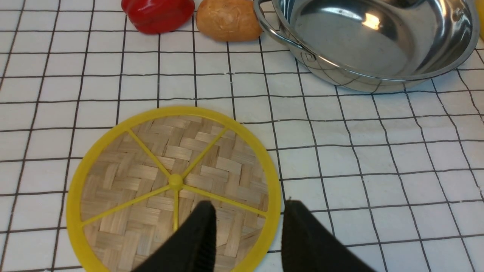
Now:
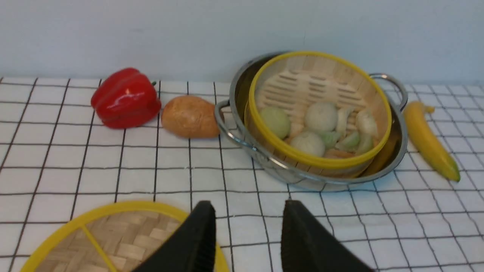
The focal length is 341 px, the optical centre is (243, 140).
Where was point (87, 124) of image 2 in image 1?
[121, 31]
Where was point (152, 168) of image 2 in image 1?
[191, 74]
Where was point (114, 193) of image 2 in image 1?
[156, 99]
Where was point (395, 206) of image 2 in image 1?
[457, 107]
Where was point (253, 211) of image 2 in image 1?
[299, 115]
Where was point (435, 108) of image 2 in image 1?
out of view
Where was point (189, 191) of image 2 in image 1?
[230, 96]
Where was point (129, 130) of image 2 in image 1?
[163, 35]
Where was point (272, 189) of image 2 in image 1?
[319, 93]
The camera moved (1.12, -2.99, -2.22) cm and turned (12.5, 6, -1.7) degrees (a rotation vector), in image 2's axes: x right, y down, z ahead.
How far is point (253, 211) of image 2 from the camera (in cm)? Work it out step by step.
Match in image 1: (299, 115)
Lens distortion: small
With the camera's turn undone = (299, 115) rotated by (-12.5, -6, 1.7) degrees = (263, 191)
Shift in y = 191 - 211 = -20 px
Pixels from centre = 191 - 140 = 51 px
Depth = (focal length * move down - pixels from centre * move ahead) / shift = (341 * (-2.99) - 51 * (-2.22)) / (-20) = (-1019.59 - (-113.22)) / (-20) = -906.37 / (-20) = 45.3 cm
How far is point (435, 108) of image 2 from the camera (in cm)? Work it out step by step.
Match in image 1: out of view, so can't triangulate
Estimated depth ~ 64.4 cm
